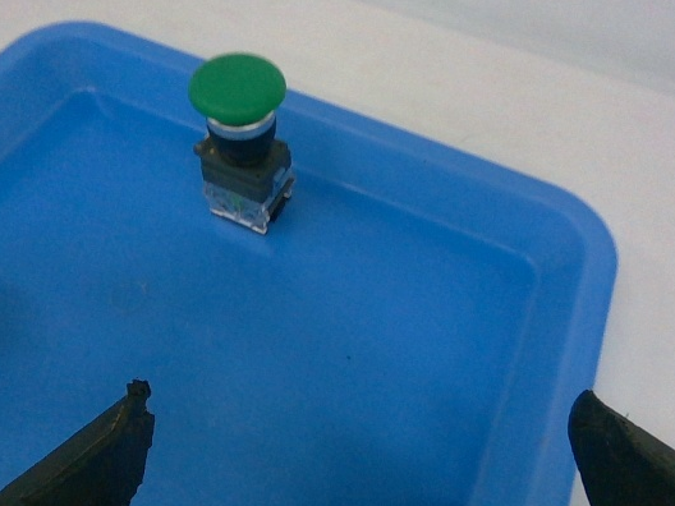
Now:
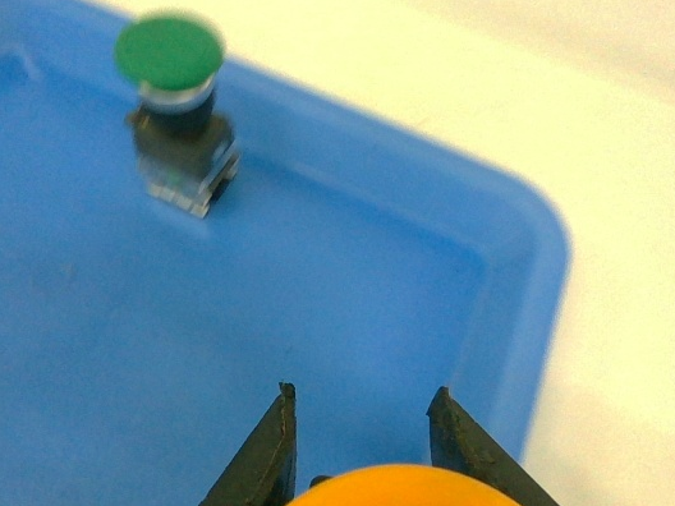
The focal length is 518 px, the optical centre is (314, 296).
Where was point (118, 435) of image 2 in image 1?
[195, 437]
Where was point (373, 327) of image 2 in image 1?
[429, 334]
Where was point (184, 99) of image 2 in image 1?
[250, 128]
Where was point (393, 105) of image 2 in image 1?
[435, 125]
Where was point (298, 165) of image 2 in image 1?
[349, 184]
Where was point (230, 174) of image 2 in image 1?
[287, 195]
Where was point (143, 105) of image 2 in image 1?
[211, 136]
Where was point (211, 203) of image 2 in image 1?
[270, 223]
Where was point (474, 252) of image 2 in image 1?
[523, 260]
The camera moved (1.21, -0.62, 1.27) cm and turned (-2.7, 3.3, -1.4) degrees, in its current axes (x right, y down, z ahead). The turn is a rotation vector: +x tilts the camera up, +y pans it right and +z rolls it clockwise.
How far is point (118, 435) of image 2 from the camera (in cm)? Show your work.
Match in image 1: (195, 437)
Lens distortion: small
With the camera's turn undone = (195, 437) rotated by (2.7, -3.3, 1.4) degrees = (162, 410)
Shift in x = 162 − 118 = 44 px
Pixels from centre = 162 − 314 = -152 px
Depth = (focal length × move right − pixels from centre × move ahead) ÷ shift = (518 × 1.21 − (-152) × 1.27) ÷ 44 = (626.78 − (-193.04)) ÷ 44 = 819.82 ÷ 44 = 18.6 cm
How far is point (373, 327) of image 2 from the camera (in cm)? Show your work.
Match in image 1: (429, 334)
Lens distortion: small
With the camera's turn undone = (429, 334) rotated by (2.7, -3.3, 1.4) degrees = (397, 312)
Shift in x = 397 − 373 = 24 px
Pixels from centre = 397 − 314 = 83 px
Depth = (focal length × move right − pixels from centre × move ahead) ÷ shift = (518 × 1.21 − 83 × 1.27) ÷ 24 = (626.78 − 105.41) ÷ 24 = 521.37 ÷ 24 = 21.7 cm
